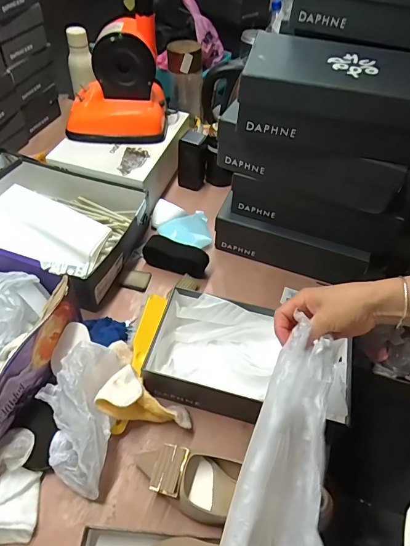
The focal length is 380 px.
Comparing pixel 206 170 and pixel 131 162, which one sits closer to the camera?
pixel 131 162

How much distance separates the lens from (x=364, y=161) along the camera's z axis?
0.565m

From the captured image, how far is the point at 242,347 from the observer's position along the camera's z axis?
2.115ft

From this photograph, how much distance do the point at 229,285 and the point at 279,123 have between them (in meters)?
0.333

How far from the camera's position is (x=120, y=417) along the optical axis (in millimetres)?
532

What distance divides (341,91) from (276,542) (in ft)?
1.719

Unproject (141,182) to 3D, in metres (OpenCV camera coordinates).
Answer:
(-0.127, -0.181, 0.759)

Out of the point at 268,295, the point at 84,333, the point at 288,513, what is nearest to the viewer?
the point at 288,513

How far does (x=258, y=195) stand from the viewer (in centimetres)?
68.7

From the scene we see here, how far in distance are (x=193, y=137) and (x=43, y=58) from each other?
1.566 ft

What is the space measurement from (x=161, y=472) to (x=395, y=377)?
70.0cm

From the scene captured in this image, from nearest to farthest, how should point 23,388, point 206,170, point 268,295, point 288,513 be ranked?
1. point 288,513
2. point 23,388
3. point 268,295
4. point 206,170

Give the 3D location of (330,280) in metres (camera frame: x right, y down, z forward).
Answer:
(0.251, 0.014, 0.752)

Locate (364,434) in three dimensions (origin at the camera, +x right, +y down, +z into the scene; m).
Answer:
(0.265, 0.269, 0.628)

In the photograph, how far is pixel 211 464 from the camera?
52.7cm

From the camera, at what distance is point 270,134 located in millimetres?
558

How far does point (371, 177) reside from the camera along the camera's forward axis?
0.581 meters

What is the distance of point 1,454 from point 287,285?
0.545m

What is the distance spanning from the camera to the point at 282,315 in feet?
1.502

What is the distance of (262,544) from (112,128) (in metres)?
0.779

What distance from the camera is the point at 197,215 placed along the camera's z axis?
2.823 ft

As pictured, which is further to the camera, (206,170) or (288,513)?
(206,170)

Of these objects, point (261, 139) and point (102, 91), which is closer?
point (261, 139)
